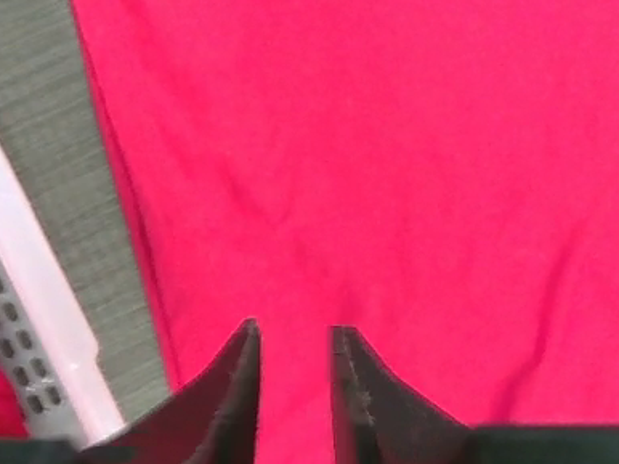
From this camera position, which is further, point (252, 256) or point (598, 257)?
point (598, 257)

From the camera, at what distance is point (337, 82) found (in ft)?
1.136

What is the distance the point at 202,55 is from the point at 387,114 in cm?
10.4

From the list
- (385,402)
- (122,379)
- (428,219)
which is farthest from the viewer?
(428,219)

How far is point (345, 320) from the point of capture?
0.336 metres

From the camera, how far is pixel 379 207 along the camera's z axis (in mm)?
343

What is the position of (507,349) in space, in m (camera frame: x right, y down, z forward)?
(0.109, 0.065, 0.344)

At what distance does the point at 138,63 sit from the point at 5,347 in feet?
0.527

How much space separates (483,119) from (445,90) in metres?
0.027

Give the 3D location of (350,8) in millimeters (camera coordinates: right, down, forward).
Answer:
(23, -122, 350)

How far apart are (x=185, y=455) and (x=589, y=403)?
32.9 cm

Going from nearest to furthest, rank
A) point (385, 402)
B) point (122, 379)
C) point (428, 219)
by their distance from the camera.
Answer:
point (385, 402), point (122, 379), point (428, 219)

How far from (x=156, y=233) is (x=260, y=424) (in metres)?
0.255

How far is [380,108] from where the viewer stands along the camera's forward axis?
34.8 cm

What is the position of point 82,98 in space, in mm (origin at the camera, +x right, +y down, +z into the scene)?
(-119, -69, 332)

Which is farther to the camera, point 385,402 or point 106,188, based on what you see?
point 106,188

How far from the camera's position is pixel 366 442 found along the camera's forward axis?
0.080 metres

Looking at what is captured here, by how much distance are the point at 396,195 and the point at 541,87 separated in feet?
0.347

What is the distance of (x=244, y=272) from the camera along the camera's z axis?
1.089ft

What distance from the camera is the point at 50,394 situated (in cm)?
31.5

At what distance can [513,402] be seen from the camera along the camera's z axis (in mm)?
341

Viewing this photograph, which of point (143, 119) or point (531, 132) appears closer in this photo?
point (143, 119)

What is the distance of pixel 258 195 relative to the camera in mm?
336
